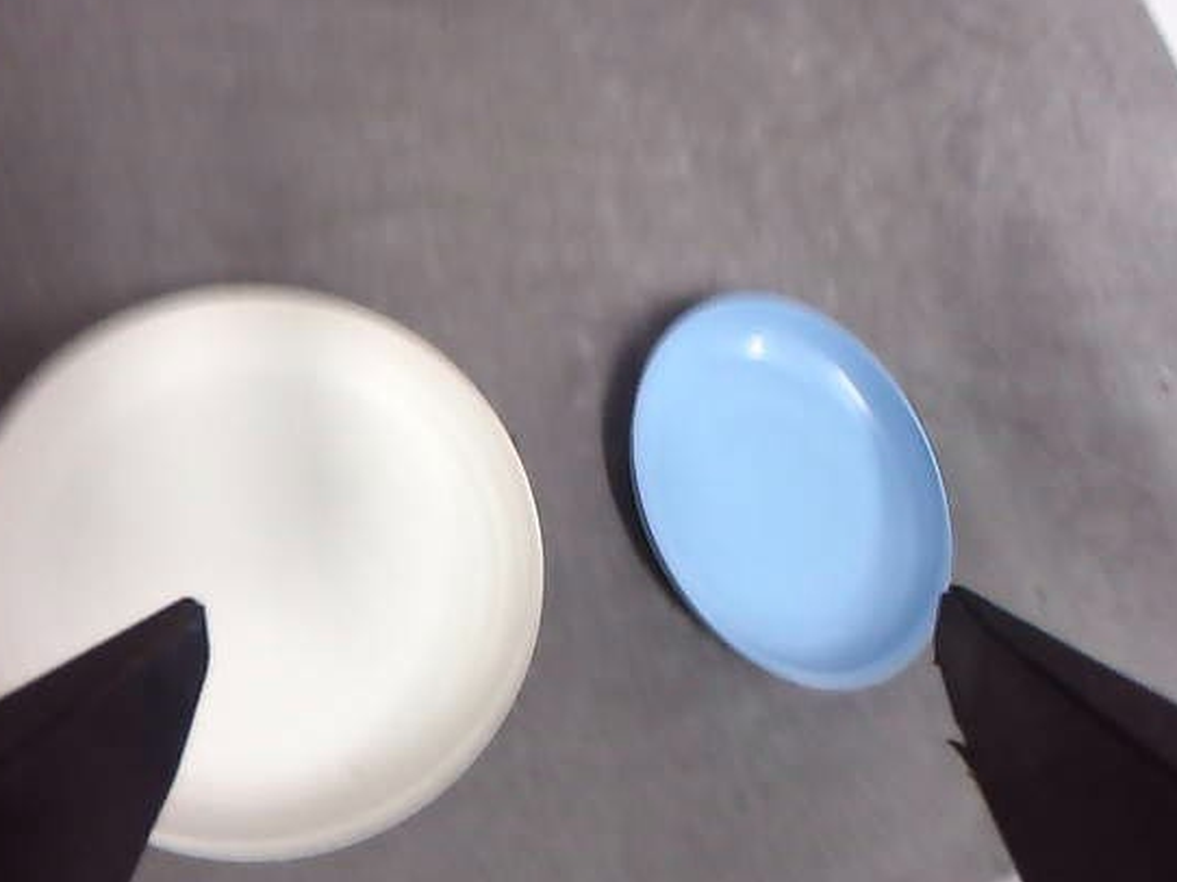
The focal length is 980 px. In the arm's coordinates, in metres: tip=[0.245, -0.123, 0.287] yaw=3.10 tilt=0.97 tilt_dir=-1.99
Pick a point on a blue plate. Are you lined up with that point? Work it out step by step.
Blue plate: at (785, 463)
Where the gripper would land if lowered straight down: (212, 823)
Offset right in the image ~ 0.254 m
Offset up in the image ~ 0.179 m
Image right, in the arm's axes = (cos(yaw), sin(yaw)) = (cos(3.10), sin(3.10)) = (-0.999, 0.042)
Image up, in the arm's axes = (-sin(yaw), cos(yaw)) = (-0.042, -0.999)
Move = offset right * image right + offset up * image up = 0.254 * (-0.999, 0.042) + 0.179 * (-0.042, -0.999) = (-0.261, -0.168) m
Goal = tip + move = (0.245, -0.123) + (-0.261, -0.168) = (-0.016, -0.291) m
Distance to move = sqrt((-0.261)**2 + (-0.168)**2) = 0.310 m
Lined up (within 0.02 m)? 0.310 >= 0.02, so no
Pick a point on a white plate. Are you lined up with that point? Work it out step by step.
White plate: at (263, 452)
Where the gripper would land if lowered straight down: (212, 823)
Offset right in the image ~ -0.004 m
Offset up in the image ~ 0.133 m
Image right, in the arm's axes = (cos(yaw), sin(yaw)) = (cos(3.10), sin(3.10)) = (-0.999, 0.042)
Image up, in the arm's axes = (-sin(yaw), cos(yaw)) = (-0.042, -0.999)
Move = offset right * image right + offset up * image up = -0.004 * (-0.999, 0.042) + 0.133 * (-0.042, -0.999) = (-0.002, -0.133) m
Goal = tip + move = (0.245, -0.123) + (-0.002, -0.133) = (0.243, -0.256) m
Distance to move = sqrt((-0.002)**2 + (-0.133)**2) = 0.133 m
Lined up (within 0.02 m)? 0.133 >= 0.02, so no
